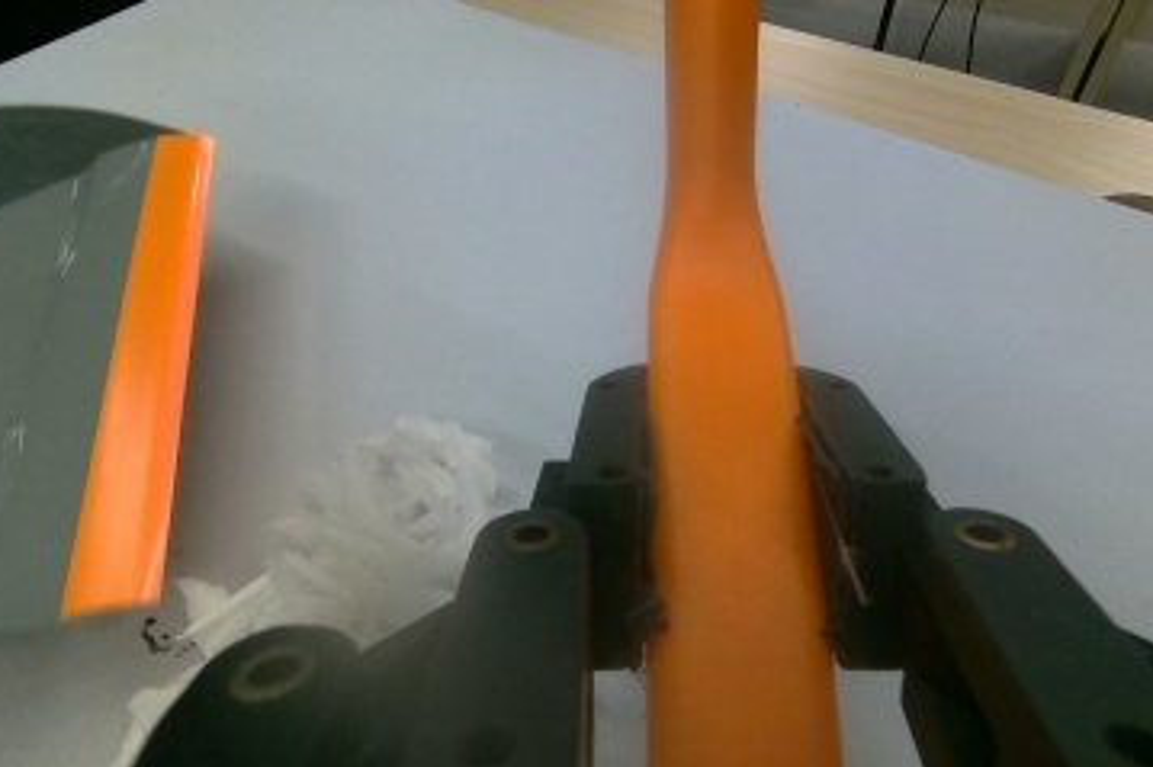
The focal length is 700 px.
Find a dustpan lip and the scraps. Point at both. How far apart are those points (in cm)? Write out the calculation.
Dustpan lip: pixel (136, 370), depth ≈ 18.5 cm
Scraps: pixel (377, 515), depth ≈ 19.5 cm
Difference in the image plane ≈ 7.3 cm
Depth difference = 19.5 - 18.5 = 1.0 cm
Straight-line distance = √(difference in the image plane² + depth difference²) = √(7.3² + 1.0²) = 7.4 cm
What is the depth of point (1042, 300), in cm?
23.5
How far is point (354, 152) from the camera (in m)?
0.309
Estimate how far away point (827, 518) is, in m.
0.087
